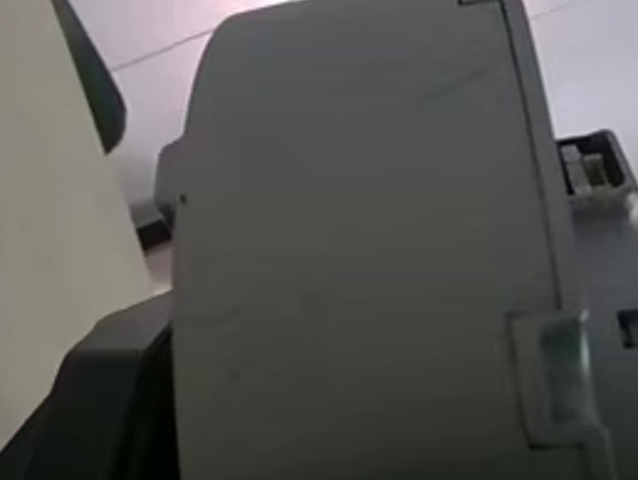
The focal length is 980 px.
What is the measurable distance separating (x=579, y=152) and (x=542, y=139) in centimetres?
1.0

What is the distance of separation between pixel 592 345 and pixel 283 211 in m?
0.03

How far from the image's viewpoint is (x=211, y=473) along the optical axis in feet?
0.23

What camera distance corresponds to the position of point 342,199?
79mm

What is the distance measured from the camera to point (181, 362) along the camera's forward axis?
0.244 ft

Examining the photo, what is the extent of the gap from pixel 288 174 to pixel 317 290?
1.2cm

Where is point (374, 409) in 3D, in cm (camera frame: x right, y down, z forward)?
(0.4, 1.2, 7.0)

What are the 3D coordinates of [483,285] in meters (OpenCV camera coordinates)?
(0.012, 0.003, 0.073)

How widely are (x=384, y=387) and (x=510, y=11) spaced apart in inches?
1.53

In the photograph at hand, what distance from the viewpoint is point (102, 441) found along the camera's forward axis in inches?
2.82

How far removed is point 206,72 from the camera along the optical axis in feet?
0.30

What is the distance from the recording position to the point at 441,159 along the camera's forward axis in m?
0.08

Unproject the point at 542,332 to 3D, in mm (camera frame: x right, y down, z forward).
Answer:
(16, 7, 70)

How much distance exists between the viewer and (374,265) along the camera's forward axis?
7.5 cm

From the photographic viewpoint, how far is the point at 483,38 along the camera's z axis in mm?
88

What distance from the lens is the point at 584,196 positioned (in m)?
0.08
